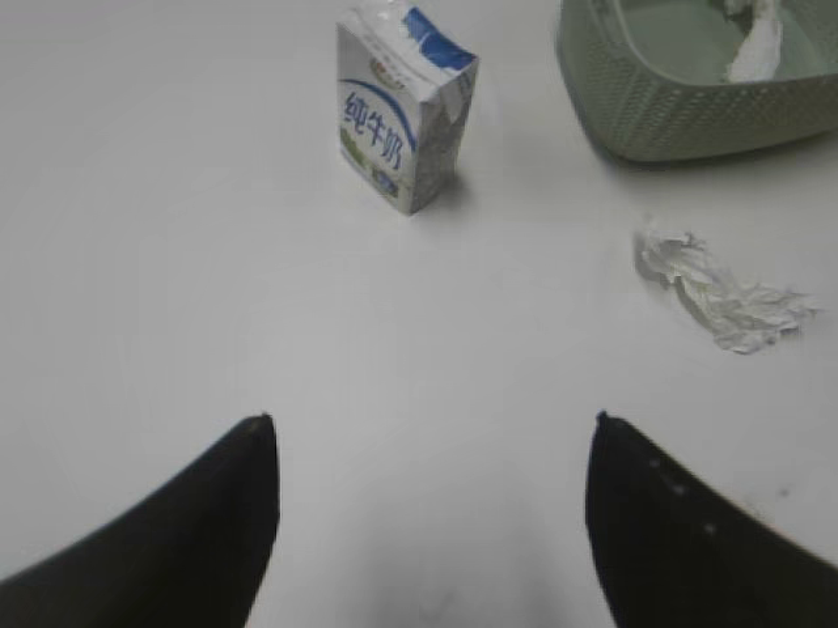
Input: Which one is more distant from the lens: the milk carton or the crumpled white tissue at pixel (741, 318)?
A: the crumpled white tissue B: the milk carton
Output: A
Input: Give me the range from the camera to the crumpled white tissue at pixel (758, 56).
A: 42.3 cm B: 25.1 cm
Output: A
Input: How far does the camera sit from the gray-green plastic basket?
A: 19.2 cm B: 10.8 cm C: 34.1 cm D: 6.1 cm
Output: C
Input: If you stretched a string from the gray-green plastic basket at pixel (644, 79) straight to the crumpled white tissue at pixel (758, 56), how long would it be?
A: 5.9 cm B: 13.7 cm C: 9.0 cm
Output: B
